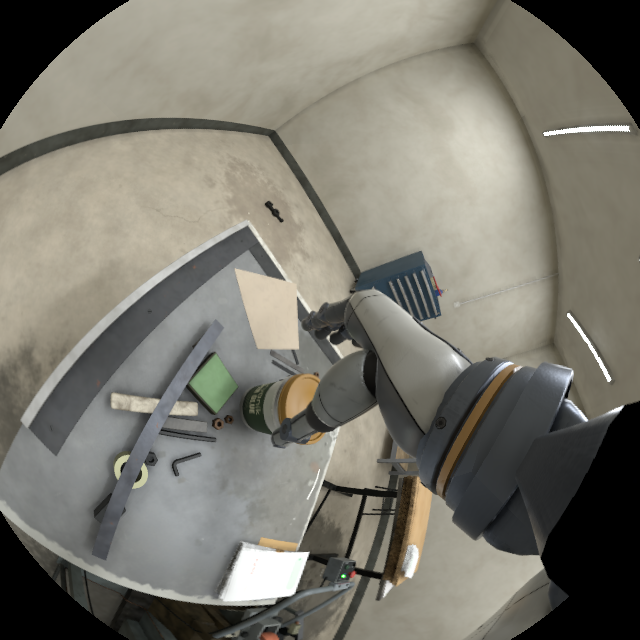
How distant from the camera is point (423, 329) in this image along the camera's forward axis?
0.318 feet

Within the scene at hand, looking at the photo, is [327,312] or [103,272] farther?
[103,272]

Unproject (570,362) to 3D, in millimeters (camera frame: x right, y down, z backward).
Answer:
(3585, 608, -1706)

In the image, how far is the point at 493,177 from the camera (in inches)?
62.58

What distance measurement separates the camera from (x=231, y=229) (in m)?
0.470

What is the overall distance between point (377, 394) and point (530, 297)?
356.5cm

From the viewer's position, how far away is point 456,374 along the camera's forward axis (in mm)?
69

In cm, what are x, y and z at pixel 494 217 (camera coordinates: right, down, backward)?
(201.4, -118.3, -184.8)

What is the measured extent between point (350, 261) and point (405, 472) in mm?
2902

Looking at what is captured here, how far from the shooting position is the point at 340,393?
0.327 feet

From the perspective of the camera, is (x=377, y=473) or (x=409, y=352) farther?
(x=377, y=473)

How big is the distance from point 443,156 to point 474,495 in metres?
2.768

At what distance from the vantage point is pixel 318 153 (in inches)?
83.63

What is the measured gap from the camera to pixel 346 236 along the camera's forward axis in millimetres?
2670

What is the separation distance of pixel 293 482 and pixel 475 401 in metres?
0.534

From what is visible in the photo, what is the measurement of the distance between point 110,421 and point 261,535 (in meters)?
0.374

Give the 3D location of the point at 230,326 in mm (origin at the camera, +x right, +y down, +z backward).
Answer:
(-180, 13, -428)

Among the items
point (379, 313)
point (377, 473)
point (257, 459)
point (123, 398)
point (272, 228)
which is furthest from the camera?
point (377, 473)

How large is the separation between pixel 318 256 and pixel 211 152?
1481 mm

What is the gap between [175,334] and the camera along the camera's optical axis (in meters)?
0.326

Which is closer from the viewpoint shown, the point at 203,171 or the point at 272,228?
the point at 203,171

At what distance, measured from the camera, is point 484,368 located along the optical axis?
0.059 m

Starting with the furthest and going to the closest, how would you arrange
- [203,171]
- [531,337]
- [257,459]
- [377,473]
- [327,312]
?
1. [531,337]
2. [377,473]
3. [203,171]
4. [257,459]
5. [327,312]
